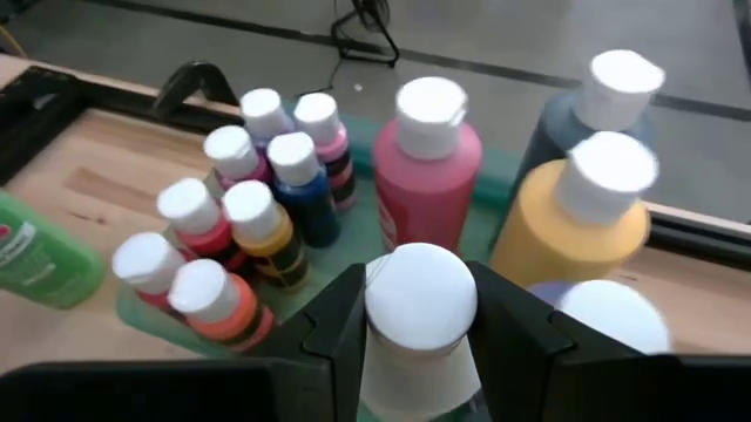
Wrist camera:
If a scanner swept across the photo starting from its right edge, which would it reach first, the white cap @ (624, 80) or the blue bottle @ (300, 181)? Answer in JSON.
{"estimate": "the white cap"}
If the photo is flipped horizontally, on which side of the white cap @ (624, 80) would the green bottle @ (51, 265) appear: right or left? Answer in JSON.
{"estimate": "right"}
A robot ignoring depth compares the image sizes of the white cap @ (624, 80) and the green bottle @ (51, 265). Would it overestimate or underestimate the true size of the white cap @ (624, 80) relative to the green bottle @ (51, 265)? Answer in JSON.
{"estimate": "overestimate"}
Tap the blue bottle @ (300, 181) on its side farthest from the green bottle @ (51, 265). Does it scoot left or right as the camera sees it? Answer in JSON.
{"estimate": "left"}
